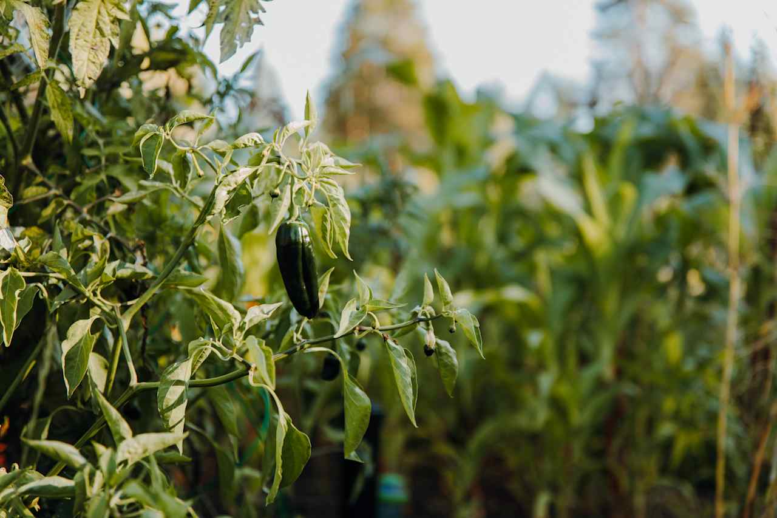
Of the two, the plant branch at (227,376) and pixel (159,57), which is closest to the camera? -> The plant branch at (227,376).
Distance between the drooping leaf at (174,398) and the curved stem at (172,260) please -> Around 11.7 centimetres.
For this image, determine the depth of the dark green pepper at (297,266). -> Around 78.4 centimetres.
